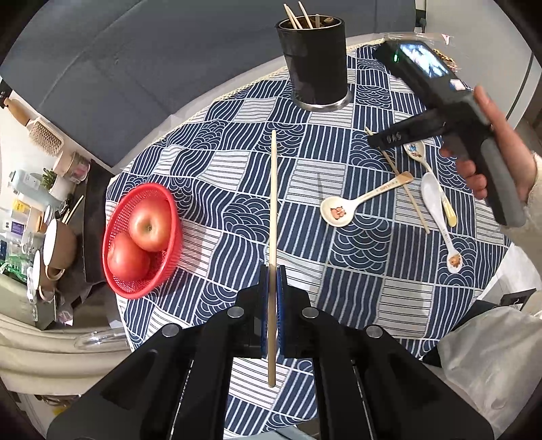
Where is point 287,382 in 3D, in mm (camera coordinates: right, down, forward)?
(21, 202, 202)

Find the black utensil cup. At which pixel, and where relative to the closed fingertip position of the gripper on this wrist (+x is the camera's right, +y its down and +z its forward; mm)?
(313, 64), offset (66, -273, 119)

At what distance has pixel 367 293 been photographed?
8.63 inches

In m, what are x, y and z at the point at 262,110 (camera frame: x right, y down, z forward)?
(-0.015, -0.214, 0.367)

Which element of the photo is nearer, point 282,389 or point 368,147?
point 282,389

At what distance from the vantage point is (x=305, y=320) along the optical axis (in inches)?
2.90

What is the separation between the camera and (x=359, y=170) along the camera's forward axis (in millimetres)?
277

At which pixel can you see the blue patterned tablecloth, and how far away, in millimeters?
(237, 217), 293 millimeters

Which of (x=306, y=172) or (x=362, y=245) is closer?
(x=362, y=245)

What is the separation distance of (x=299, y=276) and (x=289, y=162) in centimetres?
16.9

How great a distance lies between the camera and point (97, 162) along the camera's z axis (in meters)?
0.417

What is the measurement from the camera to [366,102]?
319 mm

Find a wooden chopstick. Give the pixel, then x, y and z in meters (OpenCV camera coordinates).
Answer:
(273, 210), at (0.002, -0.007, 0.146)

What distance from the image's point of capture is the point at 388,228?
24.0 cm

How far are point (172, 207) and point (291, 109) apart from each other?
27.1 centimetres

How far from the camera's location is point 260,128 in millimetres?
350

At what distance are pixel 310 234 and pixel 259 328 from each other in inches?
7.87

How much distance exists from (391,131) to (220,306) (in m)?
0.289

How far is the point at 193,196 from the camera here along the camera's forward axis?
0.325 metres

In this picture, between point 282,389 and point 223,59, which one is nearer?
point 282,389
